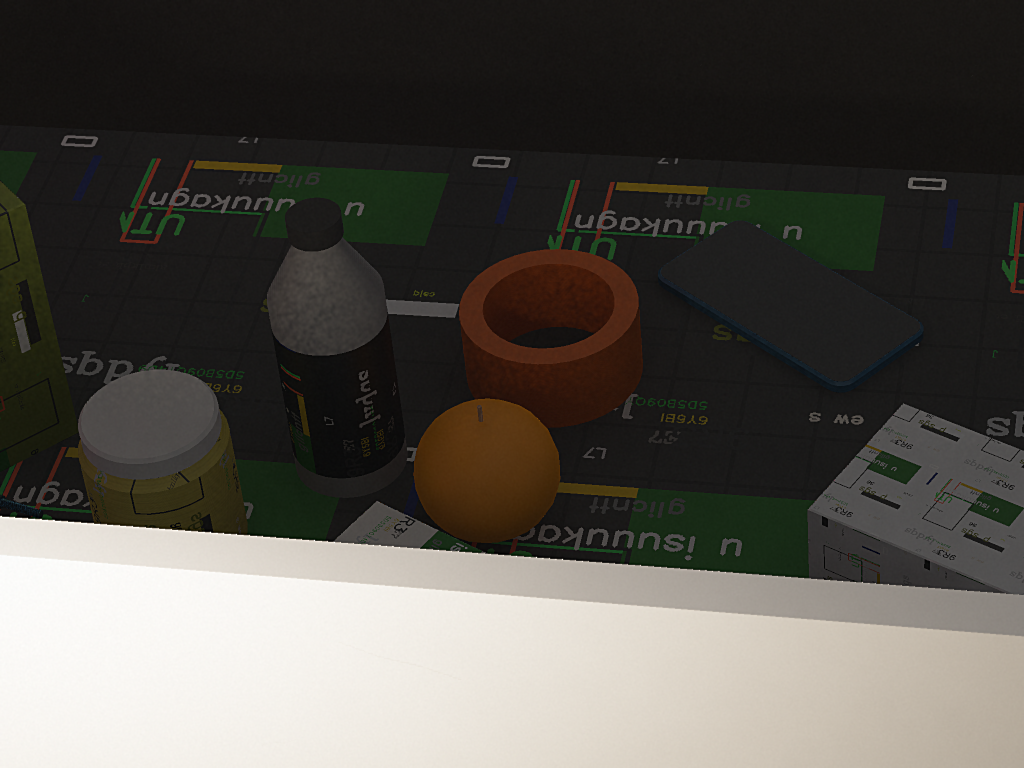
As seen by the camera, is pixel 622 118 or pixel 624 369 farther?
pixel 622 118

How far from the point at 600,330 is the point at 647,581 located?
24.98 inches

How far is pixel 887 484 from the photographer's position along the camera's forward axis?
1556 millimetres

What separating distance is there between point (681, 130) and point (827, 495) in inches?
27.93

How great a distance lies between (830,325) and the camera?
1.739 metres

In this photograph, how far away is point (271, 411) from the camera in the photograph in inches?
68.28

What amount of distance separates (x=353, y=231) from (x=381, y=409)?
0.240m

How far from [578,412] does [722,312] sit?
0.118m

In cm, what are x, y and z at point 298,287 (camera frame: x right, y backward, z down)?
(-11.4, -159.1, -5.1)

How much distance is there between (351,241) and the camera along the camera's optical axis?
1.849m

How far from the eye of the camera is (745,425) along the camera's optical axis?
169.2 cm

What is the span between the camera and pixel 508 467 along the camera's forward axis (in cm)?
158.9

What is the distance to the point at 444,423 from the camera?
5.280 ft

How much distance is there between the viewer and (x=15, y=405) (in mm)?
1694

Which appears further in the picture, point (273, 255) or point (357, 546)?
point (273, 255)

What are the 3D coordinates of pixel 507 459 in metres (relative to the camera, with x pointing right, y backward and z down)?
(-0.002, -1.589, 0.040)
